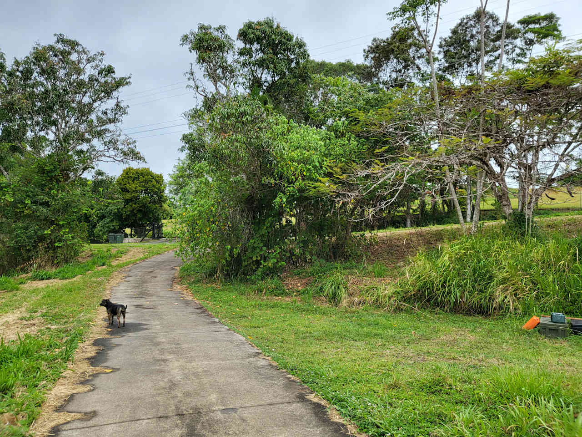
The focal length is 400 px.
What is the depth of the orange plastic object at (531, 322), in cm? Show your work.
Opposite edges: (524, 329), (538, 317)
True size ≈ 31.9 cm
Size in pixels = sqrt((538 - 524)^2 + (329 - 317)^2) = 18 px
Distance = focal length * true size / size in pixels = 400 * 31.9 / 18 = 708.9 cm
